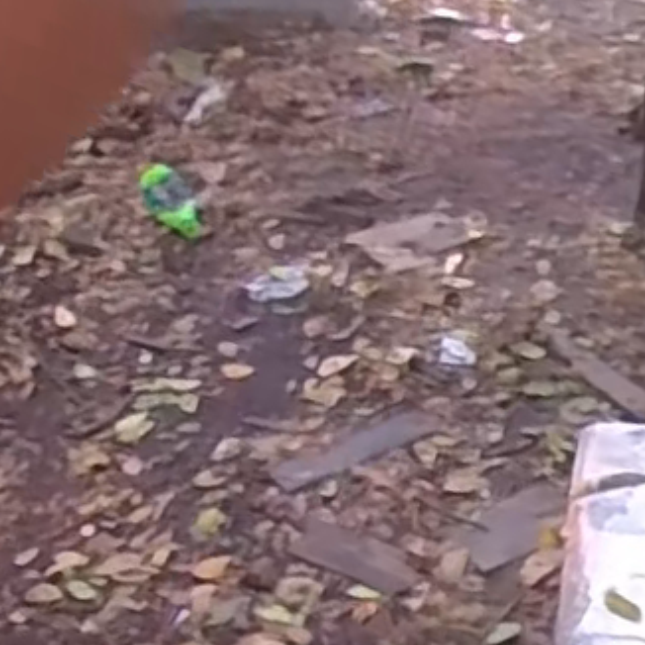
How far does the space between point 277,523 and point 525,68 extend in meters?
1.382

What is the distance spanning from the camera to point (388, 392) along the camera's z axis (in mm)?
1468

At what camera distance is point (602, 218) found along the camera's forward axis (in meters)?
1.829

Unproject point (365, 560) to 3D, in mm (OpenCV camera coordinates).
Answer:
(46, 259, 1225)

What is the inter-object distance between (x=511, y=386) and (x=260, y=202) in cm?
63.1

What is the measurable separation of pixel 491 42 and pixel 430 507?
1461 millimetres

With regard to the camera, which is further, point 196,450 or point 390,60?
point 390,60

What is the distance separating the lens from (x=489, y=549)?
4.046 ft

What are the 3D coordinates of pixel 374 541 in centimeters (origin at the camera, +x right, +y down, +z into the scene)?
(5.8, 24.2, 125.3)

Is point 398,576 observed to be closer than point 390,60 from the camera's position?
Yes

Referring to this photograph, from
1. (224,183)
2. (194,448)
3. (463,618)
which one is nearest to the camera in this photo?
(463,618)

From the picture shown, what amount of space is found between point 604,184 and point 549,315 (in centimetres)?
45.2

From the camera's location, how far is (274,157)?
6.690 ft

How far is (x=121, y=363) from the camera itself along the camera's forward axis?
1.554 m

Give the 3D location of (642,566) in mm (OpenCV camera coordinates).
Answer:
(187, 143, 649)

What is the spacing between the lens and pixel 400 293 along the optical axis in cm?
167.0

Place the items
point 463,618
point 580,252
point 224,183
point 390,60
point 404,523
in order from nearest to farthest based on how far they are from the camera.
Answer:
point 463,618
point 404,523
point 580,252
point 224,183
point 390,60

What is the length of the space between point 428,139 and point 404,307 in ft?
1.814

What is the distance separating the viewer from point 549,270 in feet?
5.620

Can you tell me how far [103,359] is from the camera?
61.61 inches

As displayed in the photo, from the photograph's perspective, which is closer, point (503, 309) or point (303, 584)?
point (303, 584)

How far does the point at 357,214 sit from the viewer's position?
187.6cm

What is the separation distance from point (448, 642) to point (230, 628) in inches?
8.69
